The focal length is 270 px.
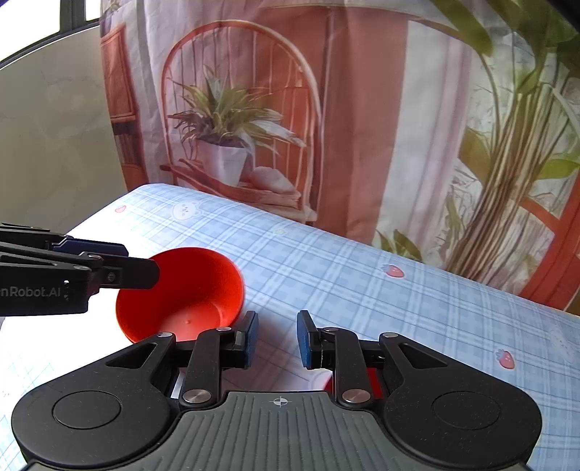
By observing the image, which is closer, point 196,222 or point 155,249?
point 155,249

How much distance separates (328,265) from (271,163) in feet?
0.795

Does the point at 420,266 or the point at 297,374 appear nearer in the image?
the point at 297,374

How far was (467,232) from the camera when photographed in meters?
0.337

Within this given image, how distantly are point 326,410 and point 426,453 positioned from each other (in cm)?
2.5

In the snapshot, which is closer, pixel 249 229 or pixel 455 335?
pixel 455 335

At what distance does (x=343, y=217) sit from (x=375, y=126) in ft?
0.576

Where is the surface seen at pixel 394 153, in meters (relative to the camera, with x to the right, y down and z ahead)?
(0.170, -0.143, 0.347)

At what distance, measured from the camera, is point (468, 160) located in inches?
11.16

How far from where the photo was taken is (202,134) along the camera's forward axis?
1.719 ft

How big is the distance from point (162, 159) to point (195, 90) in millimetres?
261

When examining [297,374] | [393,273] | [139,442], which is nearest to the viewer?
[139,442]

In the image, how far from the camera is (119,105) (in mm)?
634

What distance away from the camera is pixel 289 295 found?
0.292 m

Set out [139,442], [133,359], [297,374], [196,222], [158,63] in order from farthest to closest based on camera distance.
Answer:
[158,63] → [196,222] → [297,374] → [133,359] → [139,442]

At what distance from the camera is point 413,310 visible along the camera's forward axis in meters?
0.268

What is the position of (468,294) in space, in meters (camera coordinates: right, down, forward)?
(0.246, 0.053, 0.281)

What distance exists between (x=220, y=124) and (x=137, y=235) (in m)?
0.265

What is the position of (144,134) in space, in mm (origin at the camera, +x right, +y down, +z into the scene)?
(-369, -332, 644)

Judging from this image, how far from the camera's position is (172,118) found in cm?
54.9

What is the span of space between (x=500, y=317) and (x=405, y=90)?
31.7 cm

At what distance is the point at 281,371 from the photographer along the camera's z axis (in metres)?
0.224

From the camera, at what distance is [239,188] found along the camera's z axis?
1.793 feet
